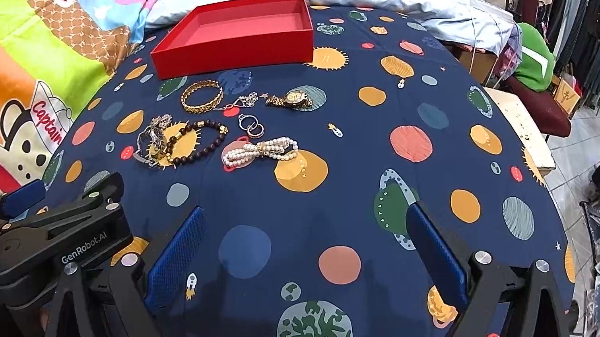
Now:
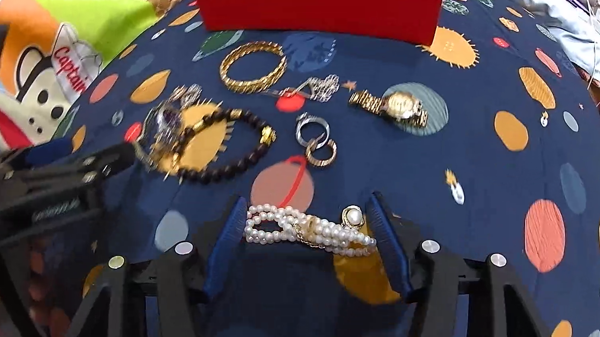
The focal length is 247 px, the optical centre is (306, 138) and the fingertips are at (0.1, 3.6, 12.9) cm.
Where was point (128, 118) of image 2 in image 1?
[119, 145]
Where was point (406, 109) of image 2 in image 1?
[297, 98]
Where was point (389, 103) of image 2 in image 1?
[287, 98]
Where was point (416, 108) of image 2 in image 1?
[303, 97]
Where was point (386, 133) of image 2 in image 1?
[289, 114]
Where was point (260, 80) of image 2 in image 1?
[209, 103]
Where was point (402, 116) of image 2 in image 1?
[296, 102]
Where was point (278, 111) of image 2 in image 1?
[225, 116]
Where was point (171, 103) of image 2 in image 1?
[155, 126]
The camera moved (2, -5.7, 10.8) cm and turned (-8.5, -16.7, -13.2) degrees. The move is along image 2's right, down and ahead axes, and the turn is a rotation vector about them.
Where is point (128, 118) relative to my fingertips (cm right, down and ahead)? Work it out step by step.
Match in image 1: (119, 145)
Lens distortion: too large to triangulate
Depth by eye: about 18.4 cm
Right of the camera: about -16.5 cm
Down from the camera: about -1.9 cm
From the fingertips = (right, down, depth) - fingertips = (-16.5, -1.9, 18.4) - (0.1, 3.6, 12.9) = (-16.6, -5.5, 5.5) cm
Between the fingers? no
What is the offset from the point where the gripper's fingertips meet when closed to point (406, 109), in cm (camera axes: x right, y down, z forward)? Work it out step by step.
Match in image 1: (297, 98)
Lens distortion: small
With the camera's turn undone = (297, 98) rotated by (8.5, 16.7, 13.2) degrees = (386, 65)
Parallax in y = 65 - 109 = -44 px
Pixels from centre = 65 - 138 = -73 px
Depth = (focal length * move down - pixels from centre * move ahead) / parallax = (247 * (-5.7) - (-73) * 10.8) / (-44) = (-1407.9 - (-788.4)) / (-44) = -619.5 / (-44) = 14.1 cm
Right of the camera: about 6.1 cm
Down from the camera: about -1.8 cm
From the fingertips = (right, down, depth) - fingertips = (6.1, -1.8, 14.1) - (0.1, 3.6, 12.9) = (6.0, -5.4, 1.2) cm
Between the fingers? no
